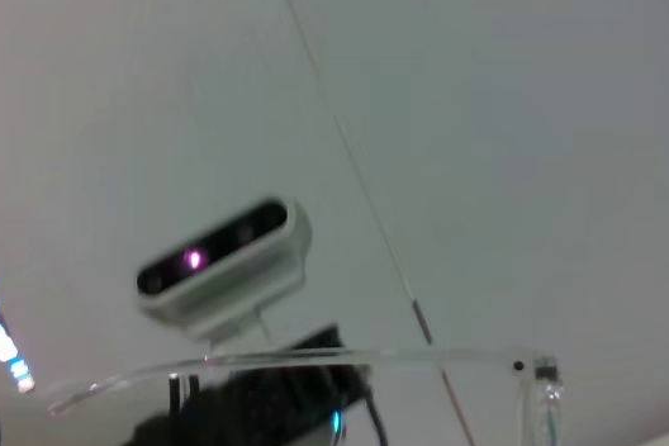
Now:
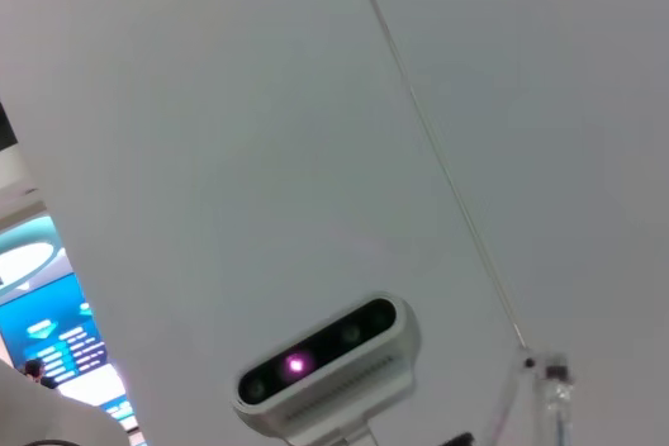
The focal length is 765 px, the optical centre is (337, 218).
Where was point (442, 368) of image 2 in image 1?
[333, 309]
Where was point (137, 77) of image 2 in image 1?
[30, 16]
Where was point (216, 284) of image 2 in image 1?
[111, 228]
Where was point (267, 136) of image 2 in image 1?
[166, 81]
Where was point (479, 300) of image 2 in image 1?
[369, 246]
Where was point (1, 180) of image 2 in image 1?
out of view
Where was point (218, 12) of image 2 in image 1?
out of view
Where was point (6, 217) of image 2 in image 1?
out of view
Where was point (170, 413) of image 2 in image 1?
[64, 356]
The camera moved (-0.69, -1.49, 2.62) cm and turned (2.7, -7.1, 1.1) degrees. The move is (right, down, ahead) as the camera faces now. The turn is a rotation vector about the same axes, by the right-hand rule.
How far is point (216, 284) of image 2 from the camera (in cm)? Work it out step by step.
Match in image 1: (111, 228)
Lens distortion: small
Corrected for the turn = (111, 228) rotated by (-2.7, 7.1, -1.1) degrees = (211, 267)
Parallax in y = 267 - 284 = -17 px
Pixels from centre = 267 - 218 = 49 px
Depth = (focal length * move down - pixels from centre * move ahead) / parallax = (765 * (-1.49) - 49 * 2.62) / (-17) = (-1139.85 - 128.38) / (-17) = -1268.23 / (-17) = 74.6 cm
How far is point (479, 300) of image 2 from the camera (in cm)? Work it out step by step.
Match in image 1: (369, 246)
Lens distortion: small
Corrected for the turn = (369, 246) rotated by (-2.7, 7.1, -1.1) degrees = (466, 281)
Parallax in y = 281 - 300 = -19 px
Pixels from centre = 281 - 218 = 63 px
Depth = (focal length * move down - pixels from centre * move ahead) / parallax = (765 * (-1.49) - 63 * 2.62) / (-19) = (-1139.85 - 165.06) / (-19) = -1304.91 / (-19) = 68.7 cm
